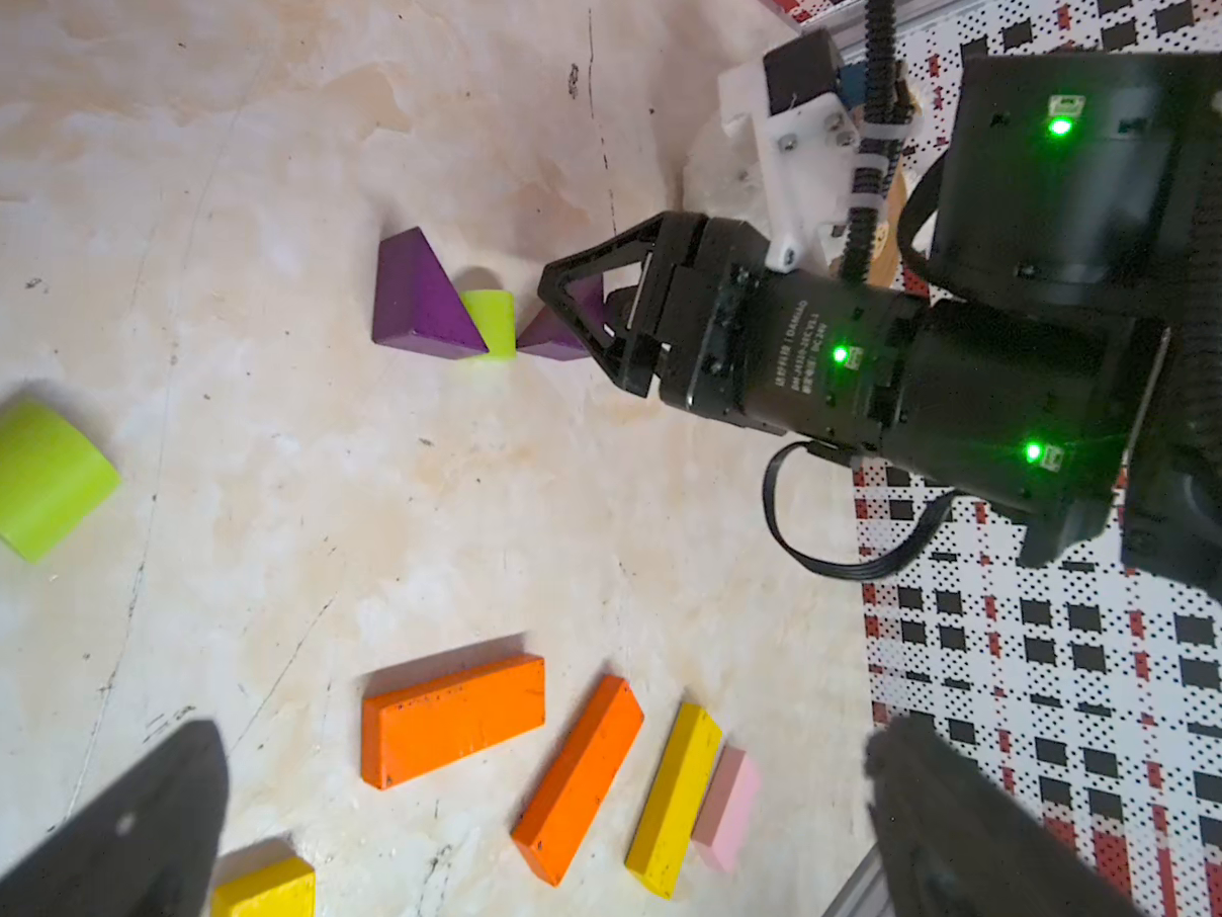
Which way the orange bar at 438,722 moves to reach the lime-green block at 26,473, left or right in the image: left.
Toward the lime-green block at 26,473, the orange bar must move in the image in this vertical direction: up.
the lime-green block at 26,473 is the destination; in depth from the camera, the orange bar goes closer
